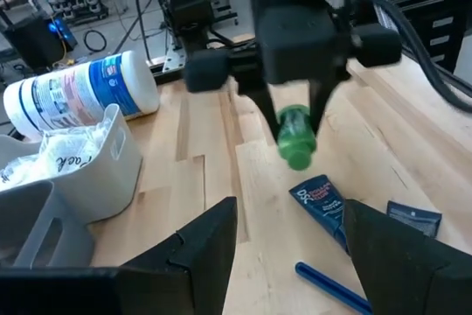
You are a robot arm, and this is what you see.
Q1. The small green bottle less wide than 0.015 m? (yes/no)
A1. No

